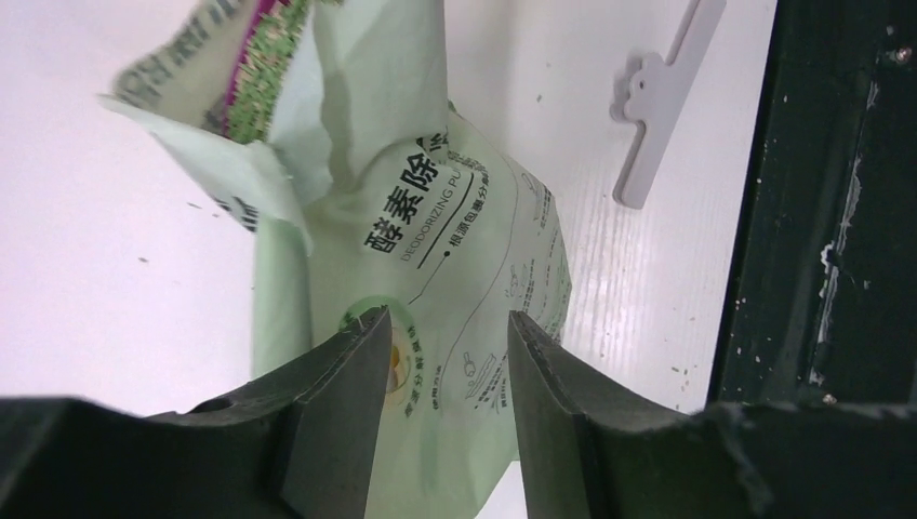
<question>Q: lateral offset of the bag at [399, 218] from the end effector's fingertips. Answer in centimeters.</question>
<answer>Left by 1.8cm.</answer>
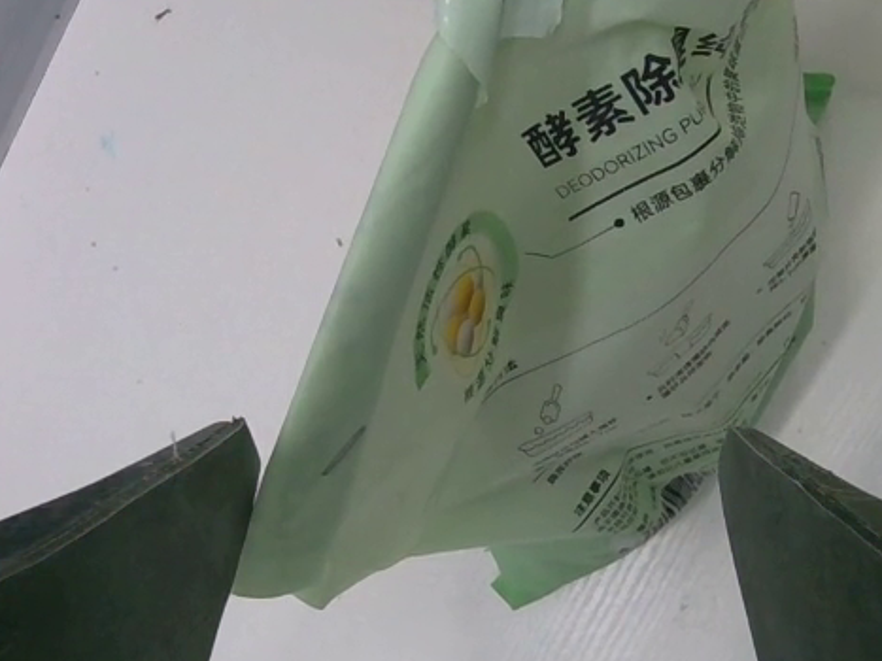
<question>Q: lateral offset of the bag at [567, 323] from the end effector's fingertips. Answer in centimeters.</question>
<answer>Right by 1.8cm.</answer>
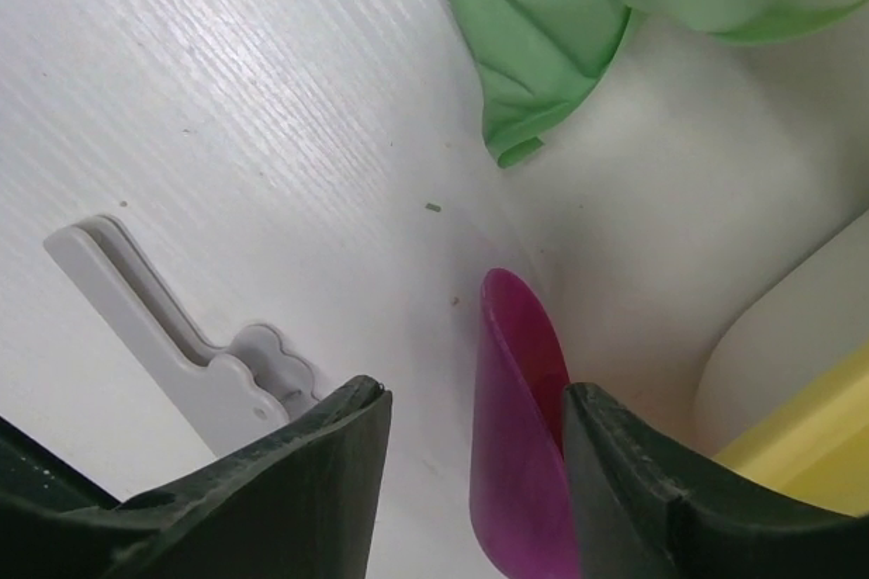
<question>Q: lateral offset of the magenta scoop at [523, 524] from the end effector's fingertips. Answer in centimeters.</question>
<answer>Right by 1.4cm.</answer>
